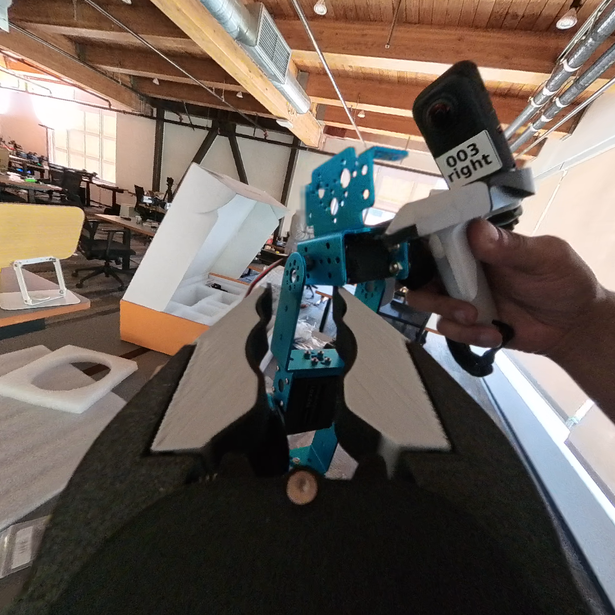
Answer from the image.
Q: At what distance from the camera does point (569,137) appear? I need it in inches.
A: 138.3 in
Q: What distance is the blue perforated metal bracket assembly at (340,195) from the camera at? I need it in inches.
A: 4.9 in
Q: Please compare point (38,298) and point (347,502) and say which is nearer to the camera.
A: point (347,502)
Q: How far off is point (205,187) from whoever took this picture? I need it in inches.
A: 16.4 in
Q: Point (162,5) to the blue perforated metal bracket assembly at (340,195), how far? I need it in inches.
A: 146.9 in
Q: What's the distance from my viewpoint to point (554,602)? I need it in inches.
A: 1.6 in
